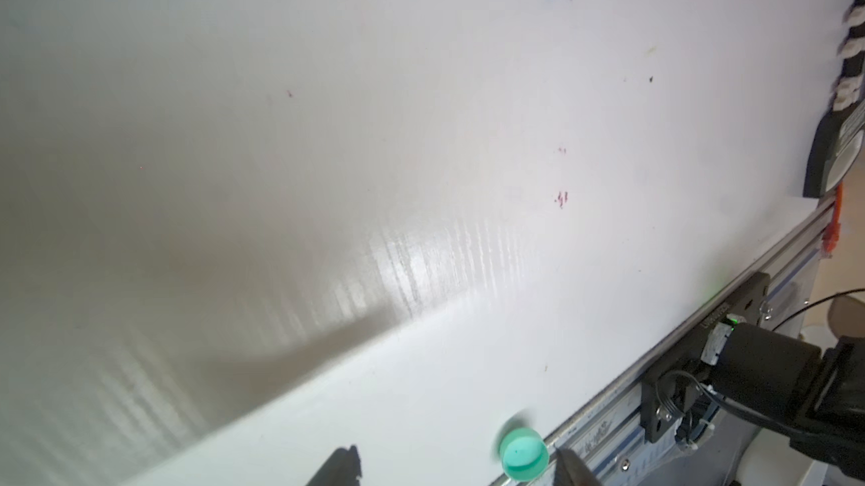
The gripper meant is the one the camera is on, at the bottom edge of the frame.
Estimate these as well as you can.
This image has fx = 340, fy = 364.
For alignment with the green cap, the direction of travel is right.
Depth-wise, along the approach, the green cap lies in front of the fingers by 6 centimeters.
